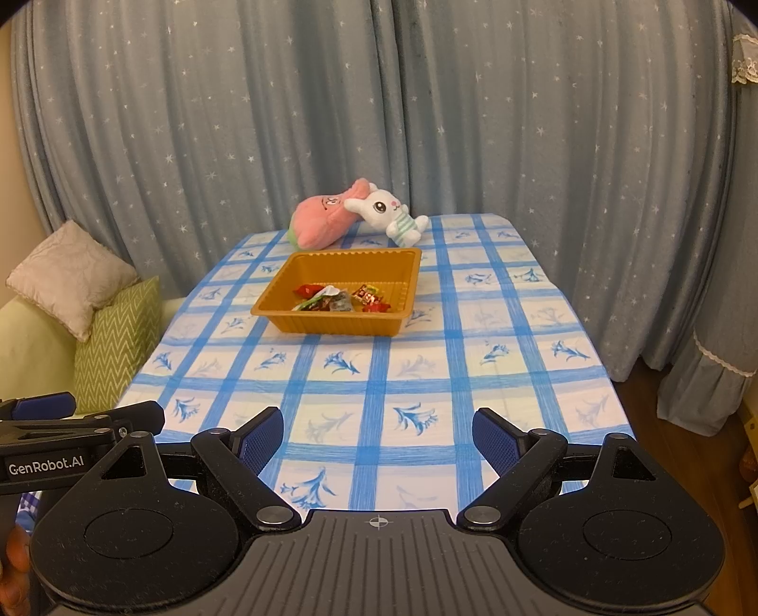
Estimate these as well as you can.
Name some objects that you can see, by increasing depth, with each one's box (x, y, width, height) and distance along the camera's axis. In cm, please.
- small snack packet: [329, 290, 24, 21], 62.3 cm
- small snack packet: [292, 285, 49, 26], 62.7 cm
- small snack packet: [352, 284, 31, 22], 63.7 cm
- small snack packet: [294, 284, 31, 15], 66.6 cm
- orange plastic basket: [251, 248, 170, 88], 68.3 cm
- white bunny plush toy: [344, 190, 85, 57], 77.1 cm
- pink plush toy: [288, 178, 89, 72], 79.7 cm
- green patterned pillow: [74, 277, 87, 137], 91.9 cm

